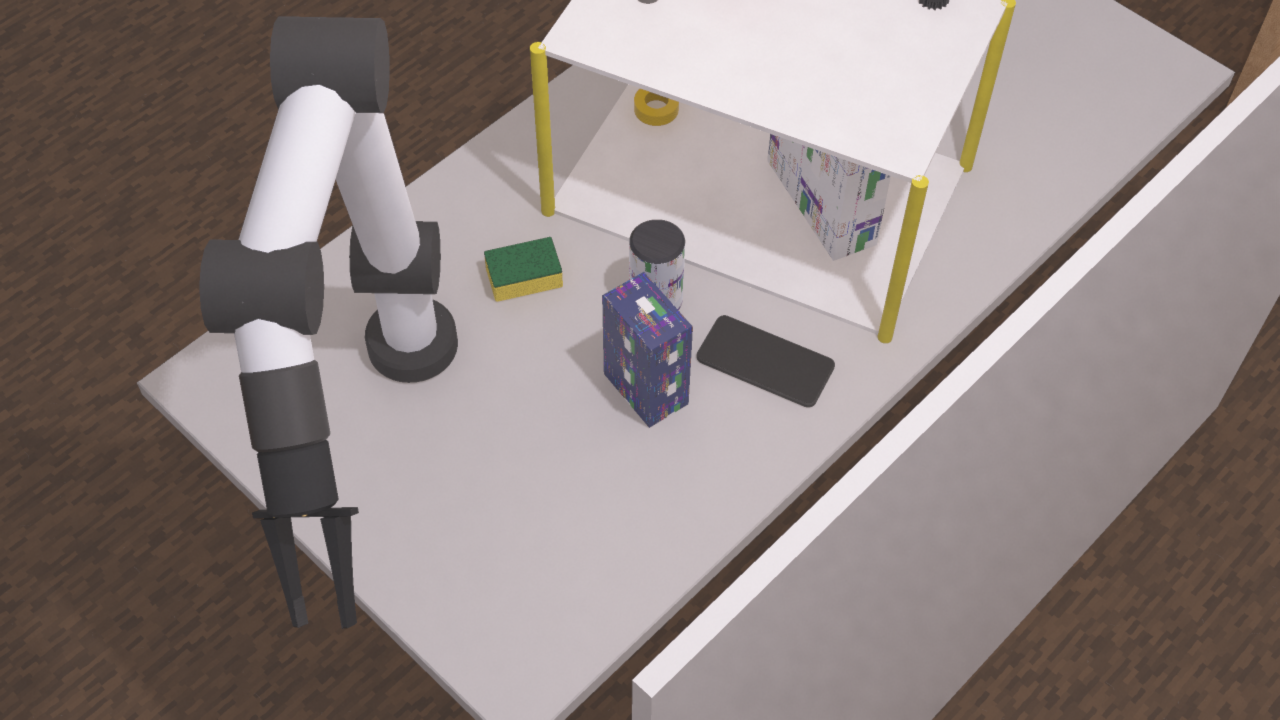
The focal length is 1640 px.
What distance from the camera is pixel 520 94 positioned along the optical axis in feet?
10.182

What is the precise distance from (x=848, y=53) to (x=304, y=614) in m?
0.875

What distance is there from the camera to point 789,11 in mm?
1892

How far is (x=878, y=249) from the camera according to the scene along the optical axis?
2057 mm

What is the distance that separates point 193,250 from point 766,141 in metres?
1.207

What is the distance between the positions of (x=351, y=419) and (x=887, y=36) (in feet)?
2.504

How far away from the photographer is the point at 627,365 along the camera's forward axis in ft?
6.136

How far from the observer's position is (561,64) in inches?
123.94

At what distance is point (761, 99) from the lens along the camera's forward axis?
5.953 feet

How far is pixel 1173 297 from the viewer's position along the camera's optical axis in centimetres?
181.6

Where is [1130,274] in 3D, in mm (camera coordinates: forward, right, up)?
(1572, 472, 82)

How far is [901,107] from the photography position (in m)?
1.809

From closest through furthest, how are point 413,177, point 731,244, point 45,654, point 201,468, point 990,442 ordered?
point 990,442 < point 731,244 < point 45,654 < point 201,468 < point 413,177

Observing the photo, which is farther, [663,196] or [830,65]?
[663,196]

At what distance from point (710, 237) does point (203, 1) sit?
161.0 centimetres

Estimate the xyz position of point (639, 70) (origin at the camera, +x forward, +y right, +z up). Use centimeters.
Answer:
(183.8, -0.1, 32.5)
